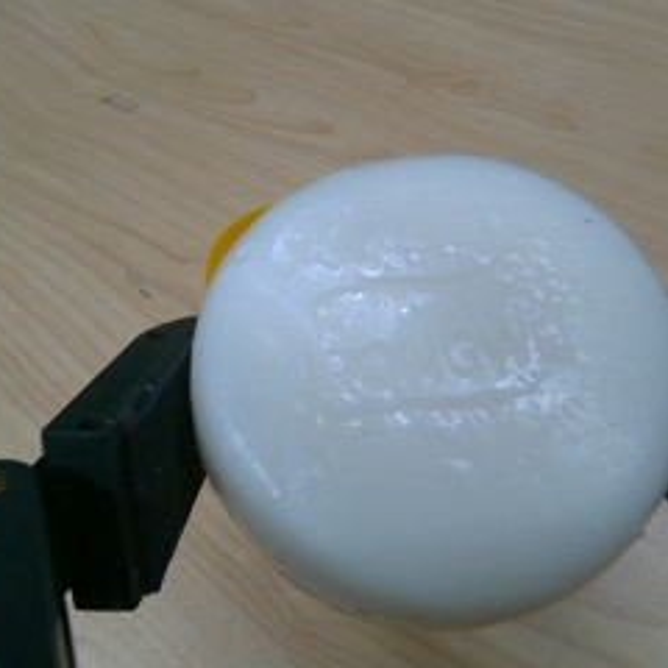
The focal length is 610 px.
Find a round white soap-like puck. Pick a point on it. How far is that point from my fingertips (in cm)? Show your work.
Where the fingertips would meet: pixel (419, 369), depth ≈ 11.2 cm
Round white soap-like puck: pixel (441, 368), depth ≈ 7.1 cm
Forward = object depth - fingertip depth = 7.1 - 11.2 = -4.1 cm
Right of the fingertips ≈ -0.1 cm
Down from the fingertips ≈ -0.2 cm
Total distance = sqrt(forward^2 + right^2 + down^2) = sqrt((-4.1)^2 + (-0.1)^2 + (-0.2)^2) = 4.1 cm
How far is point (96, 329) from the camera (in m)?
0.236
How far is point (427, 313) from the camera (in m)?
0.074
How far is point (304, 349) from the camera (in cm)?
7.3
